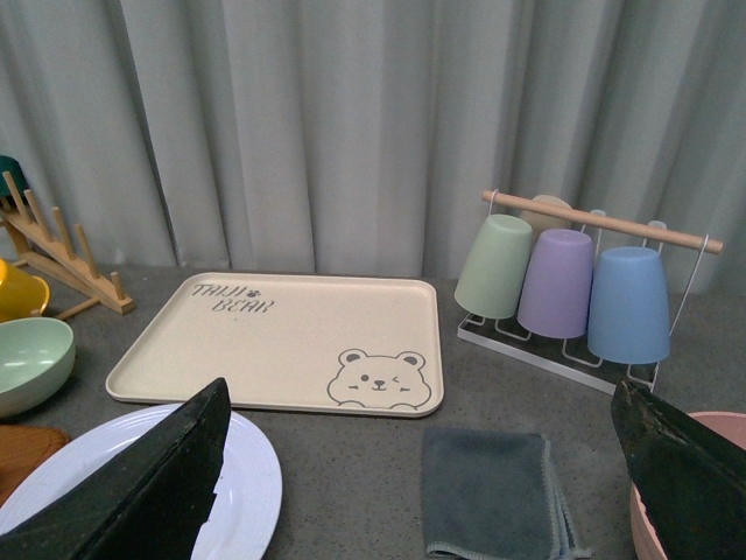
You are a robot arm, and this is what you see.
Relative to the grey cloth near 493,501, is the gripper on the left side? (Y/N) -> Y
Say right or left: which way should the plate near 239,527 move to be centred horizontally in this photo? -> right
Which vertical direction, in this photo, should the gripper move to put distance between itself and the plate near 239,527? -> up
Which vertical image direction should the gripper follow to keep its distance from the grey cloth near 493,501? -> up
